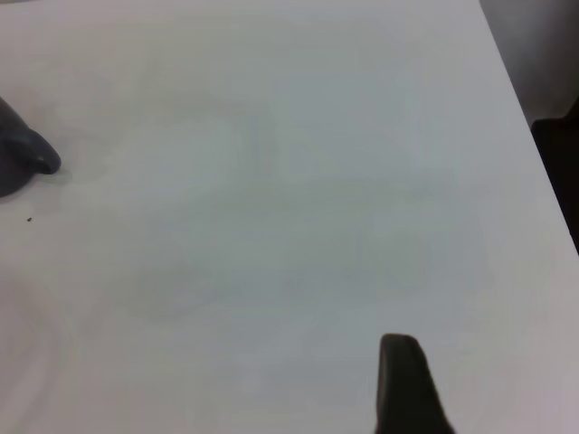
Query: Compute the depth of the spot at pixel <213, 248> in camera coordinates.
Options: 28.5 centimetres | 53.4 centimetres | 8.1 centimetres | 15.2 centimetres
Result: 53.4 centimetres
Query: From the camera, how far is the spot at pixel <35, 403>?
Options: 46.6 centimetres | 26.2 centimetres | 14.8 centimetres
Result: 46.6 centimetres
Query: please estimate depth for the spot at pixel <217, 314>
Options: 49.9 centimetres | 451.2 centimetres | 216.6 centimetres | 104.0 centimetres
Result: 49.9 centimetres
